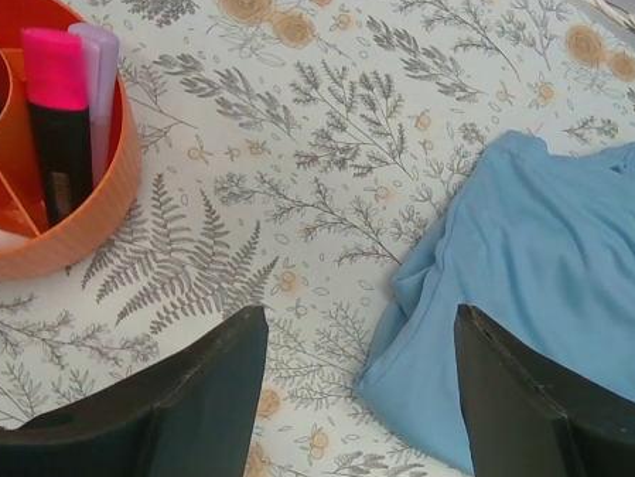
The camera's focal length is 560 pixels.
Q1. Who's closer to the camera, point column 548, row 262 or point column 490, row 348?
A1. Point column 490, row 348

Q2. From where this photo was taken, how far away is point column 372, row 152 in m?
A2. About 0.412 m

Q3. please estimate depth for point column 406, row 272
Answer in m.
A3. About 0.376 m

Q4. How far is point column 184, row 275 from me, looking through this camera in m?
A4. About 0.371 m

